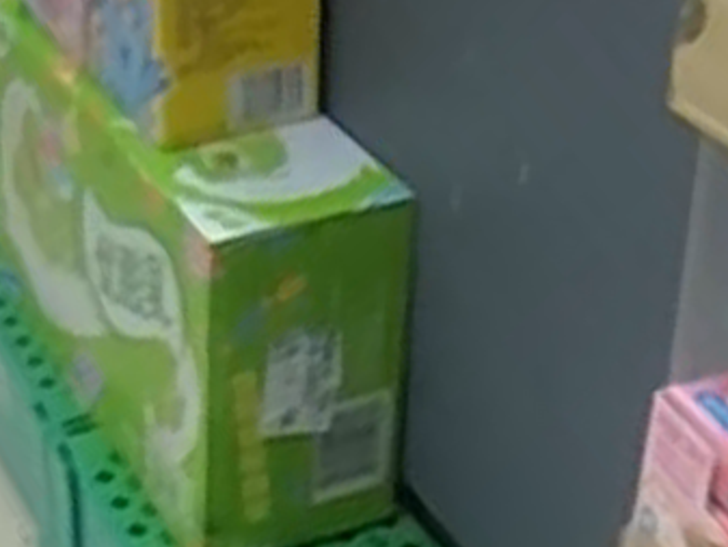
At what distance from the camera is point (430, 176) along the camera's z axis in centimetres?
83.5

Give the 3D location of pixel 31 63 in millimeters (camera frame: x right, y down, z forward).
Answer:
(-195, -122, 1004)

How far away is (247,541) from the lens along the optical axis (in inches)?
35.32

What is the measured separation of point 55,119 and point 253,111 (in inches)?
5.48

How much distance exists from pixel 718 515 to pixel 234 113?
51.8 cm

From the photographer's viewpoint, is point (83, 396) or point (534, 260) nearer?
point (534, 260)

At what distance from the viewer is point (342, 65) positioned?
892 mm

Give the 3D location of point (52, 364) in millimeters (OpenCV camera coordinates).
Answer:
(-184, 54, 1028)

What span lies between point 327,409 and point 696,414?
1.559 feet

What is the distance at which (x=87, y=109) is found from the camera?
3.057ft

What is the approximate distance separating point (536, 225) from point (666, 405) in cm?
37.1

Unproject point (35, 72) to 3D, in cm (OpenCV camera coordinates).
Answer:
(-19.1, -11.7, 99.8)

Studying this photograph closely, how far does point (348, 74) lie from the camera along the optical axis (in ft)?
2.917

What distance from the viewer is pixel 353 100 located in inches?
34.90

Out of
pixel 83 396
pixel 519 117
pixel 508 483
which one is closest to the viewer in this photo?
pixel 519 117

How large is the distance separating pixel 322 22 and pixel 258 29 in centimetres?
3.4

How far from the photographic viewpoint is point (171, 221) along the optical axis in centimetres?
82.5

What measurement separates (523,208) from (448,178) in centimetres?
4.9

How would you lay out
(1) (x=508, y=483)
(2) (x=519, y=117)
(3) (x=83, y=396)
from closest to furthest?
(2) (x=519, y=117) < (1) (x=508, y=483) < (3) (x=83, y=396)

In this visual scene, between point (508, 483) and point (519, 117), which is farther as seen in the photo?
point (508, 483)

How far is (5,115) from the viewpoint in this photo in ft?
3.453

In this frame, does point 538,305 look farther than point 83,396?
No

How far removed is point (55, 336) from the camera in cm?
103.3
